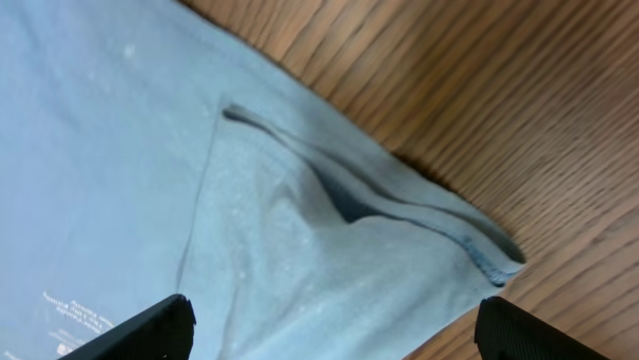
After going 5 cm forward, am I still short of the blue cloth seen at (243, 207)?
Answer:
Yes.
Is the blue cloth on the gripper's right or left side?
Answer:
left
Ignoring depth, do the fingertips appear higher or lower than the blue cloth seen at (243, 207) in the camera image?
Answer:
Lower.
